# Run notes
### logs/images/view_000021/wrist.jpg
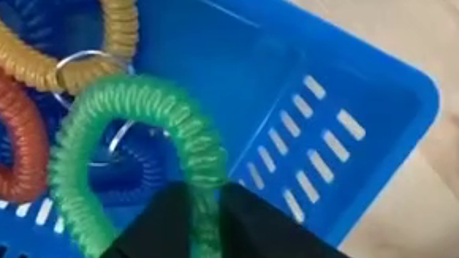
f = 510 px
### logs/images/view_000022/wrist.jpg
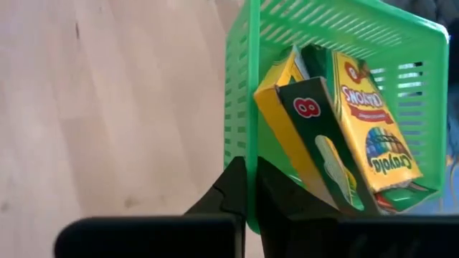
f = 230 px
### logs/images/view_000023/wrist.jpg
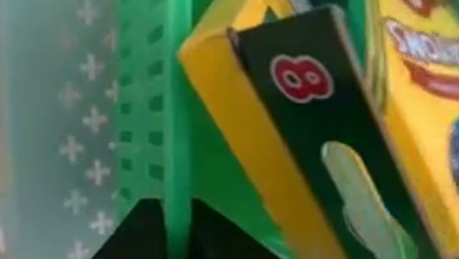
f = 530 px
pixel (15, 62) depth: 14.0 cm.
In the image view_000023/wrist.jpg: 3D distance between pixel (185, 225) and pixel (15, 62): 7.7 cm.
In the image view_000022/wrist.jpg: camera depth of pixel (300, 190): 7.1 cm.
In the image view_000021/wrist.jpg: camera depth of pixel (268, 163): 17.1 cm.
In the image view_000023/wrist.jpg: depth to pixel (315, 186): 10.8 cm.
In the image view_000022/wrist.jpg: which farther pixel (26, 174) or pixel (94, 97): Pixel (94, 97).
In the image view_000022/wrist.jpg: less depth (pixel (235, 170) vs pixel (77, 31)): Pixel (235, 170).
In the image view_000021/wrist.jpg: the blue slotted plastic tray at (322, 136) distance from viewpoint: 15.1 cm.
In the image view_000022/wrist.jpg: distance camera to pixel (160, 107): 34.8 cm.
